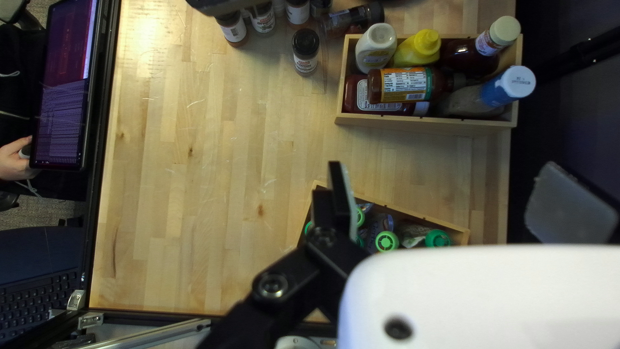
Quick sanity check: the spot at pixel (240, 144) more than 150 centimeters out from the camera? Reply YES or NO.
NO
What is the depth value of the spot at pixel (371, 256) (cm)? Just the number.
9.7
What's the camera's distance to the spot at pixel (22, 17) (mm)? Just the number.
876
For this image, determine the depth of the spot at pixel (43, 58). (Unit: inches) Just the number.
28.5
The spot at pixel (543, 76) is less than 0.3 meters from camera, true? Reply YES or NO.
NO
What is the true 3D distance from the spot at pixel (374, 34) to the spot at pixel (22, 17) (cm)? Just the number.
93.0
